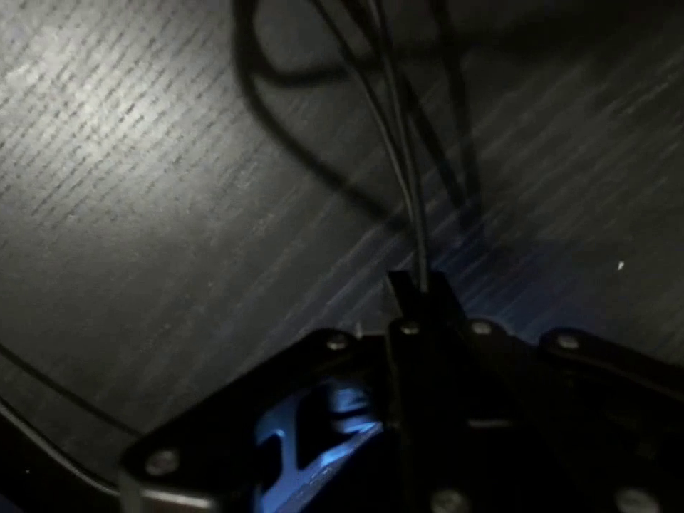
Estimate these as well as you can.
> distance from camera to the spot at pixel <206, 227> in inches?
7.4
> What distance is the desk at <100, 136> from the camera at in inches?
7.0
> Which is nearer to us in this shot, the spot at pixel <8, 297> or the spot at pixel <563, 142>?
spot at pixel <563, 142>
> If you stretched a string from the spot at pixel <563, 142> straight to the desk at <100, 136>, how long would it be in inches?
6.1
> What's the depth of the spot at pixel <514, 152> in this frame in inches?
6.9
